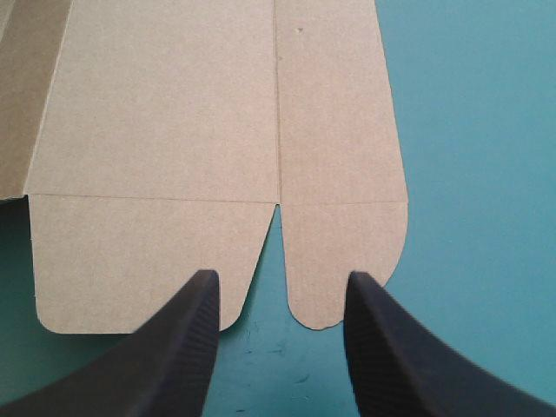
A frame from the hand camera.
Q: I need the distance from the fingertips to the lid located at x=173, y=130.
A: About 26.3 cm.
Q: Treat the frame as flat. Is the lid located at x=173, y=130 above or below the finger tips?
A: Above.
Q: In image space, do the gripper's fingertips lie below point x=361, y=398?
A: No.
